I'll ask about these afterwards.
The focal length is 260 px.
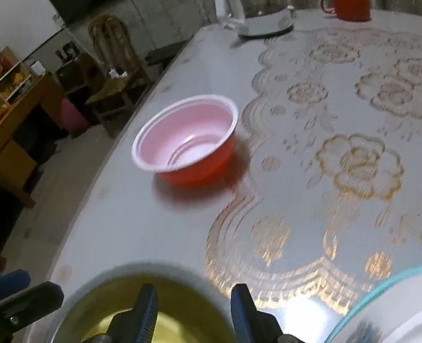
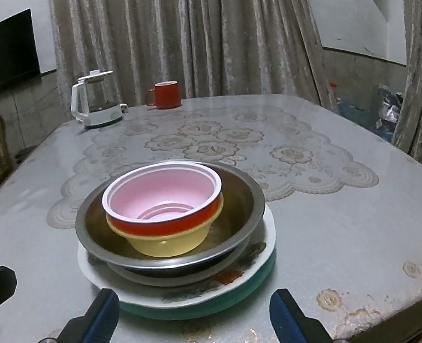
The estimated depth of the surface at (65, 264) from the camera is 25.9 centimeters.
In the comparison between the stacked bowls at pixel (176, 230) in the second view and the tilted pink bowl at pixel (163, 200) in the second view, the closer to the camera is the stacked bowls.
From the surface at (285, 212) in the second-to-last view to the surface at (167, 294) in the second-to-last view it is 12.3 centimeters.
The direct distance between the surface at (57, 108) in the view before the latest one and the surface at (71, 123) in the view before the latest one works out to 31.0 centimeters.
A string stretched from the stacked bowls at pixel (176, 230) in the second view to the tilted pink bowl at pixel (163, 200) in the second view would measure 9.9 centimeters.
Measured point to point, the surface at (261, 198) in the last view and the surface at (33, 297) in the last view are 26.0 centimeters apart.
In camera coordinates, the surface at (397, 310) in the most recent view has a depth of 18.4 centimeters.
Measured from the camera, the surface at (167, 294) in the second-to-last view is 15.7 centimeters away.
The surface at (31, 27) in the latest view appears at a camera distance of 153.9 centimeters.
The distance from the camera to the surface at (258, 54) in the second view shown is 189.3 centimeters.
